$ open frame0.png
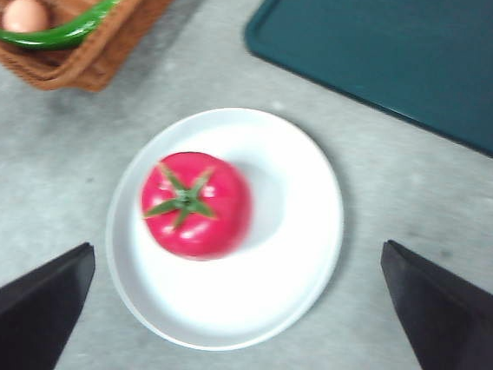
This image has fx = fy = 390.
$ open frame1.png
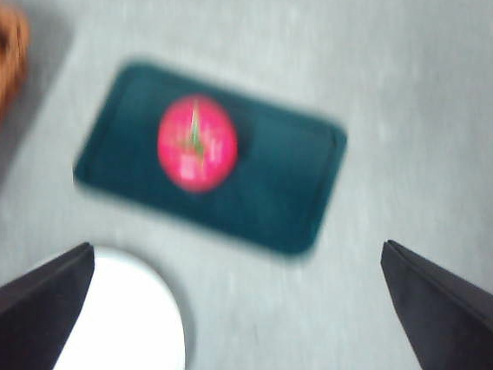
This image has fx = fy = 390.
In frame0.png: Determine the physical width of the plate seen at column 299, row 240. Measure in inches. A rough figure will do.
7 in
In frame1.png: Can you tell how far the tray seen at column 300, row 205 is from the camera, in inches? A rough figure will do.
16 in
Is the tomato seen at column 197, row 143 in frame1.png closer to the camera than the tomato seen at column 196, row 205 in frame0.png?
no
